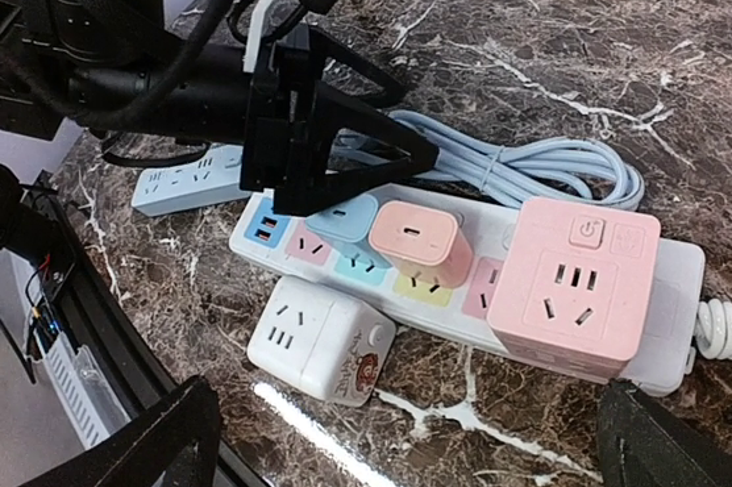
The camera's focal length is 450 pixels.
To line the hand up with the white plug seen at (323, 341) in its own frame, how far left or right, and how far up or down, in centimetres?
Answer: left by 4.4, down by 7.8
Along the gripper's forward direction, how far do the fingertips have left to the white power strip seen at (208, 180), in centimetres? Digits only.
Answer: 25.9
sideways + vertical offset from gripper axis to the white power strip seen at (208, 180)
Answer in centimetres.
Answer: left by 17.1, down by 6.5
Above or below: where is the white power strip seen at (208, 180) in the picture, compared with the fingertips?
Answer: above
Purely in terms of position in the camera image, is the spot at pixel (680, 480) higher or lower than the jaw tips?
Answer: lower
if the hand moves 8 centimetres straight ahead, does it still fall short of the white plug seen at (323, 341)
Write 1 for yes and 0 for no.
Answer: 1
